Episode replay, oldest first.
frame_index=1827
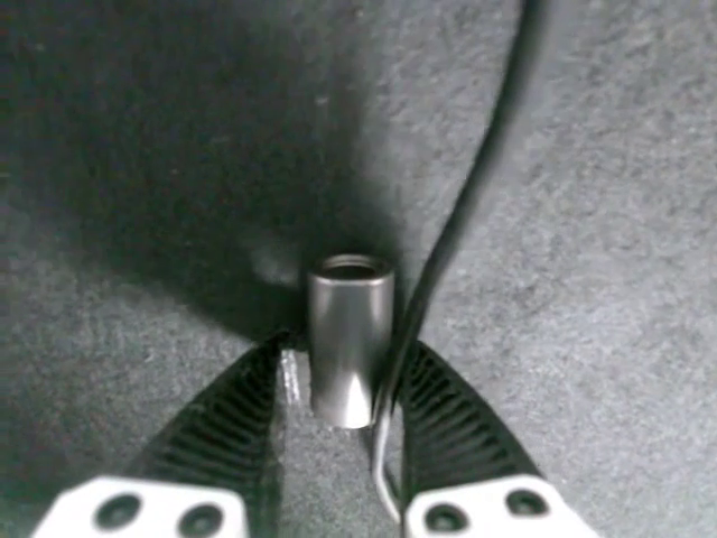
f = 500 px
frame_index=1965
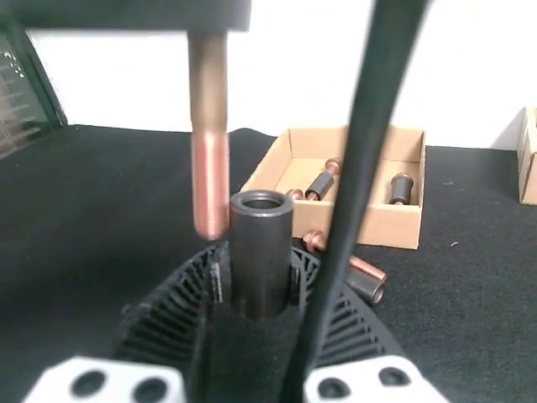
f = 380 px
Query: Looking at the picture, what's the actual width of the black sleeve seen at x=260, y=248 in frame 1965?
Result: 18 millimeters
